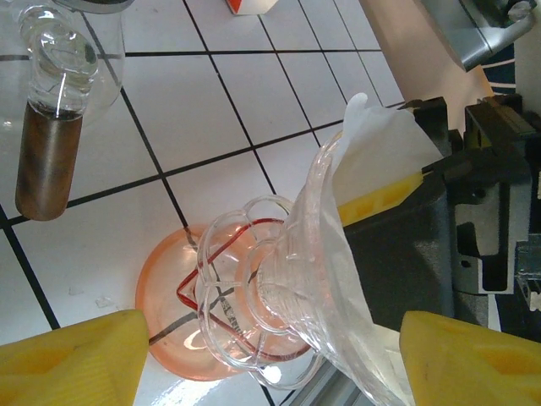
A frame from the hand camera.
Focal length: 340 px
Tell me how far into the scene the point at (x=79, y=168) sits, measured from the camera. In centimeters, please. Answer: 21
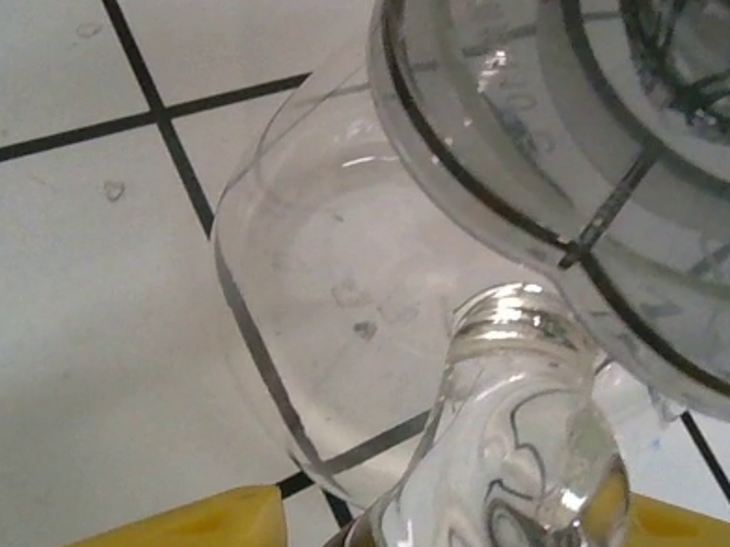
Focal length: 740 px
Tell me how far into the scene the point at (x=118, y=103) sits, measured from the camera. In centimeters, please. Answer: 19
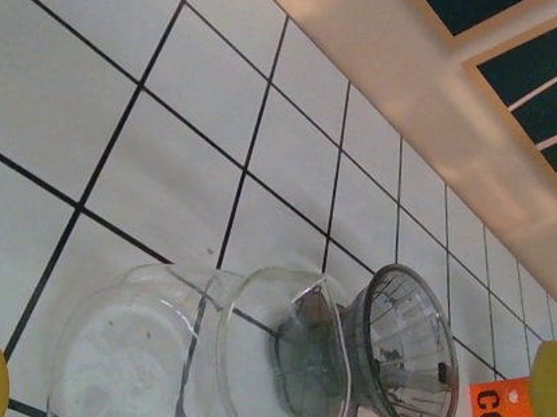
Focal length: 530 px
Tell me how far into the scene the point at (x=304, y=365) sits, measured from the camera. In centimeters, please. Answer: 35
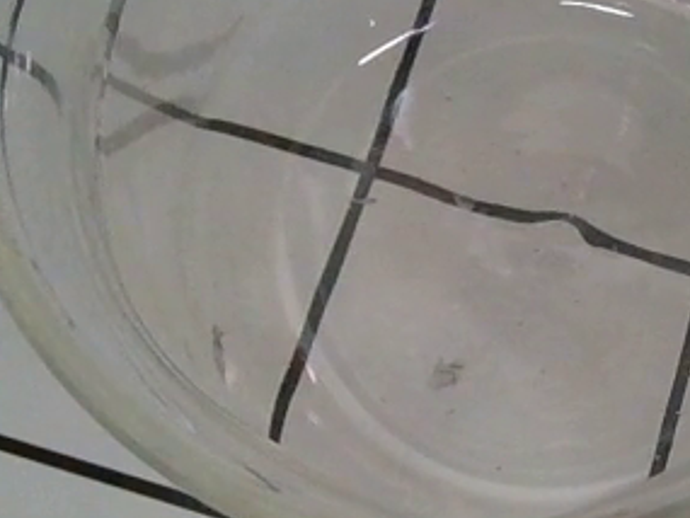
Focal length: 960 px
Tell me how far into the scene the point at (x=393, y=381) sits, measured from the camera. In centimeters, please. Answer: 24
